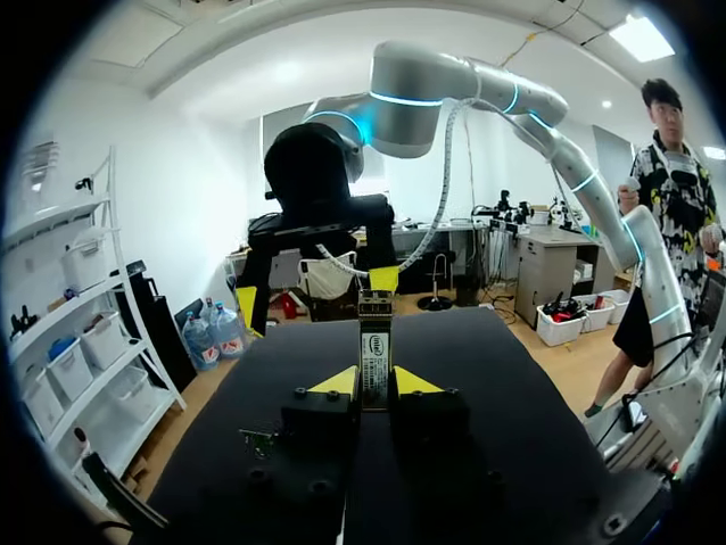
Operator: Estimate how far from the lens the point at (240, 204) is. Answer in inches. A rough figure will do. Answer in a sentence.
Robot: The estimated depth of the point at (240, 204) from the camera is 112 inches.
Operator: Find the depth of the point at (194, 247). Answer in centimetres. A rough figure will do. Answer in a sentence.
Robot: From the lens, the point at (194, 247) is about 203 centimetres away.
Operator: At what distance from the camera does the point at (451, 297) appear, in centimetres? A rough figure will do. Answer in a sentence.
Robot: Seen from the camera, the point at (451, 297) lies at a depth of 247 centimetres.
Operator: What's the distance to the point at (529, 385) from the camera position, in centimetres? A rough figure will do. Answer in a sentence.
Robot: From where the picture was taken, the point at (529, 385) is about 32 centimetres away.
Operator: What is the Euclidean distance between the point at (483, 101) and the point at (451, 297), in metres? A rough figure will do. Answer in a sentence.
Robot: The distance separating the point at (483, 101) and the point at (451, 297) is roughly 2.41 metres.
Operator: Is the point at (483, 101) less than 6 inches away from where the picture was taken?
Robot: No.
